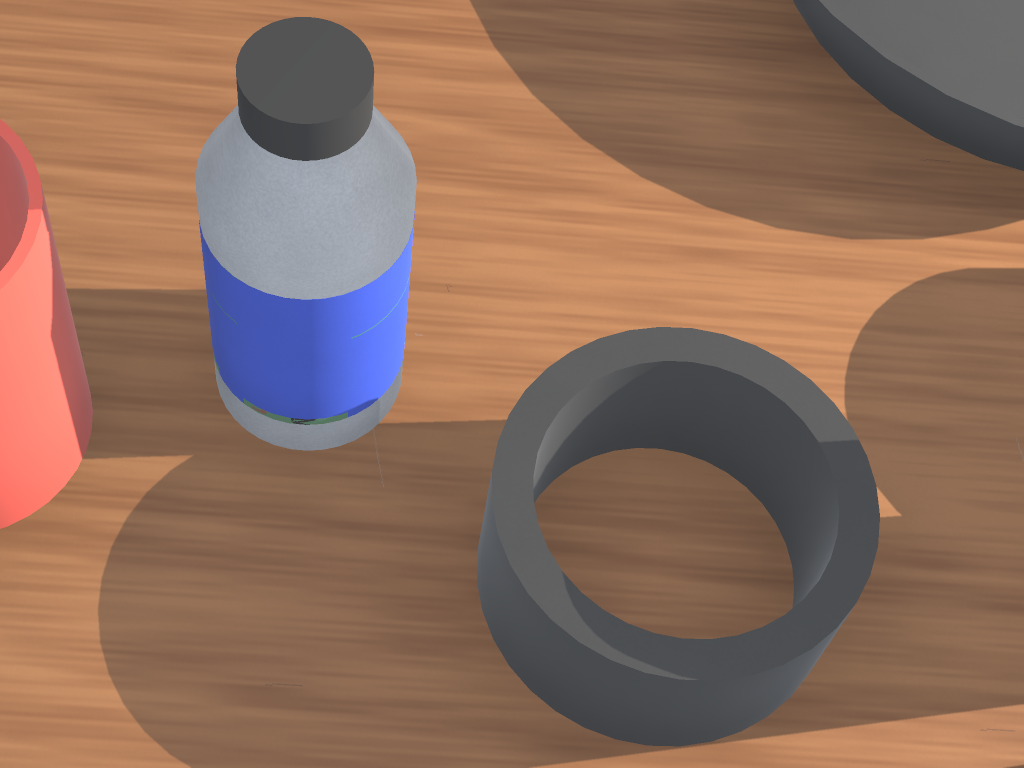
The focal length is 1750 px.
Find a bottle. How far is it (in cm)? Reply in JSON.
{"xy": [306, 239], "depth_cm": 39.9}
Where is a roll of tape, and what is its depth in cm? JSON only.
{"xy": [720, 427], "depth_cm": 47.3}
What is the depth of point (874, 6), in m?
0.577
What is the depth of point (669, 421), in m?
0.477
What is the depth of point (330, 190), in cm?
39.4
